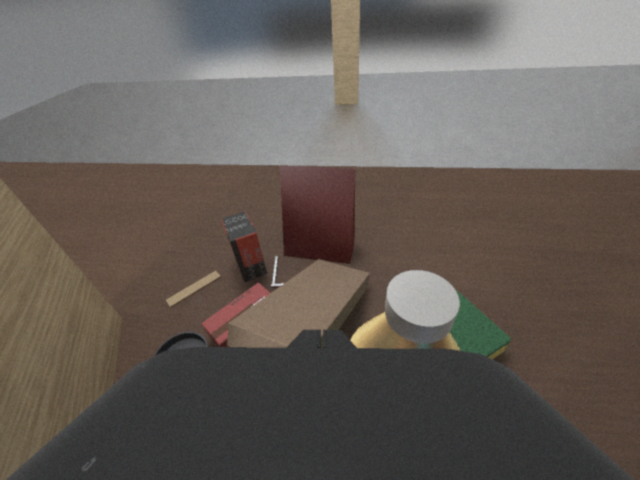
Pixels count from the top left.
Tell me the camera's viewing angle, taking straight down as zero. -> About 48°.
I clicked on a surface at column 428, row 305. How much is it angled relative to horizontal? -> About 0°.
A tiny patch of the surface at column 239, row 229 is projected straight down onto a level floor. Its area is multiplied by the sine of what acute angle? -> About 90°.
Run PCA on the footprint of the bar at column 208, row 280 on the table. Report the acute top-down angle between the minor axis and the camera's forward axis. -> About 42°.
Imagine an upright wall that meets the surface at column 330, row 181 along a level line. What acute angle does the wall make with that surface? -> About 19°.
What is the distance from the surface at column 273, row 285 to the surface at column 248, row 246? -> About 6.2 cm.
